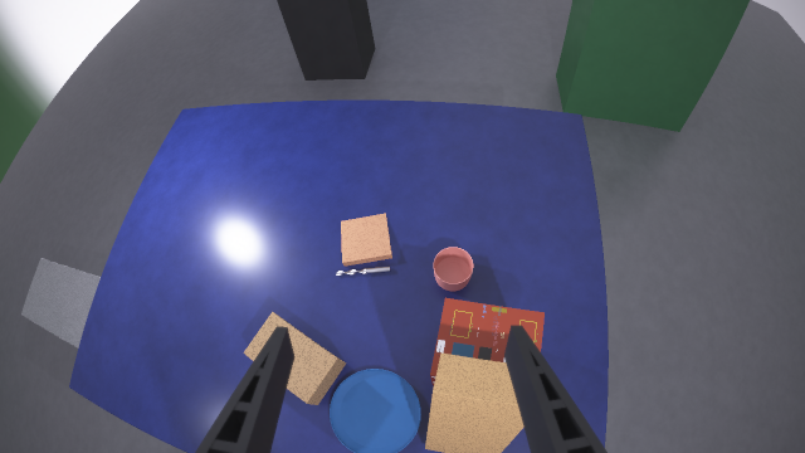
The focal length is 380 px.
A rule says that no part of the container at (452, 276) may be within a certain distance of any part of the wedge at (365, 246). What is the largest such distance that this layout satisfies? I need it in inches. 3.2
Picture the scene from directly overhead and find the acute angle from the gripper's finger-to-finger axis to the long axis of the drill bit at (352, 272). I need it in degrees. 3
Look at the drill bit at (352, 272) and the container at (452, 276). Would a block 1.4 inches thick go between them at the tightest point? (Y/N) Y
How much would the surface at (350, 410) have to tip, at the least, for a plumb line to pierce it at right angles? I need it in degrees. 0
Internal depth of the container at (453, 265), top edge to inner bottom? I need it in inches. 1.4
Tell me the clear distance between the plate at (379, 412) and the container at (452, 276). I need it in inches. 6.5
